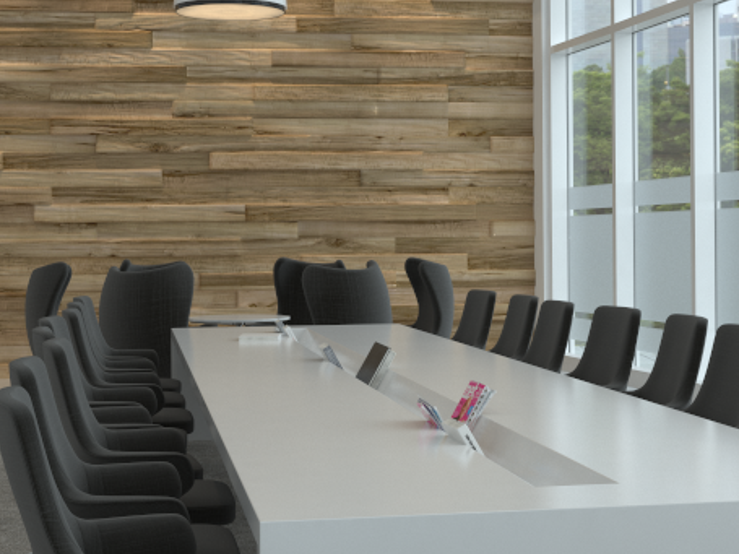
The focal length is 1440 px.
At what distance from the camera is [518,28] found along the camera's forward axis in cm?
1446

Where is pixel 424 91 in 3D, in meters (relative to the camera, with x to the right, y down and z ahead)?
(0.55, -1.85, 14.32)

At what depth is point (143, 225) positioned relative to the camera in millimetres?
14040

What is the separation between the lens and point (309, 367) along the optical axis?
638cm

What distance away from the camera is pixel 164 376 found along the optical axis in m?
9.89

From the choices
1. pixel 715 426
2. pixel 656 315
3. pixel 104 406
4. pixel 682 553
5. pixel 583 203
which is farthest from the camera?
pixel 583 203

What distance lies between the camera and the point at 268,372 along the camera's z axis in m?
6.17

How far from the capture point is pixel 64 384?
185 inches

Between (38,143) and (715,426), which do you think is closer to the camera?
(715,426)

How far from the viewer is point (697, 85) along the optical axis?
36.6ft

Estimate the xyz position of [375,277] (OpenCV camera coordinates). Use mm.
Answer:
(47, -1, 10156)

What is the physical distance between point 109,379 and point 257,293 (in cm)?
677

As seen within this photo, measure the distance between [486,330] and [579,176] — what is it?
5276mm

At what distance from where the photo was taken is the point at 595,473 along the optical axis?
348 cm

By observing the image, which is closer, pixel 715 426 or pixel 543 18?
pixel 715 426

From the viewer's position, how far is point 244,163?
1411cm

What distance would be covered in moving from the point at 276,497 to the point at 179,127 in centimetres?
1113

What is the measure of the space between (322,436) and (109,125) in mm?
10233

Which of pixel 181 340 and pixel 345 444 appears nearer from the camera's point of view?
pixel 345 444

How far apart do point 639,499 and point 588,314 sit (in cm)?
1080

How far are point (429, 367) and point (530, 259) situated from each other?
27.4ft

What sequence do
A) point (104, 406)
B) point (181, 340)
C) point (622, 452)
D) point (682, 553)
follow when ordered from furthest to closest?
point (181, 340) → point (104, 406) → point (622, 452) → point (682, 553)

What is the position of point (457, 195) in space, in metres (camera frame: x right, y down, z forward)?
(0.88, -0.82, 14.42)
